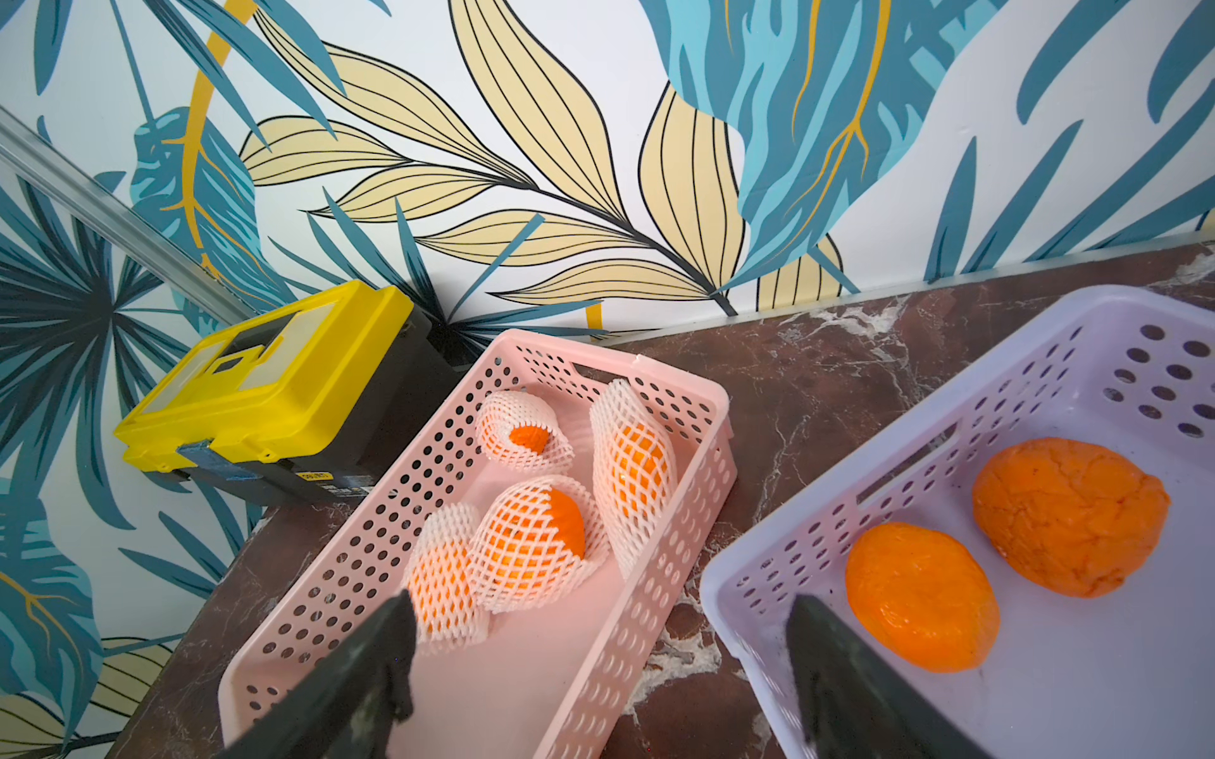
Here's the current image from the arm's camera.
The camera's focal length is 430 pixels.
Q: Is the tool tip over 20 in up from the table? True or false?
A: false
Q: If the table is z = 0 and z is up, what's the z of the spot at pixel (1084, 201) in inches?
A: 0.9 in
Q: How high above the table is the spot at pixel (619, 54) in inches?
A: 9.0 in
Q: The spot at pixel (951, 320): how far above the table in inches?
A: 0.0 in
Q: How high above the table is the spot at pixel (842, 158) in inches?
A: 4.2 in
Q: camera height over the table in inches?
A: 11.9 in
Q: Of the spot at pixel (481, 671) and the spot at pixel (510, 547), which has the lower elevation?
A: the spot at pixel (481, 671)
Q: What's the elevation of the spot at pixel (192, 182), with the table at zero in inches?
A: 12.1 in
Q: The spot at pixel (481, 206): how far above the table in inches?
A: 6.7 in
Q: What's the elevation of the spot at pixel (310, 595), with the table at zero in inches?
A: 2.7 in
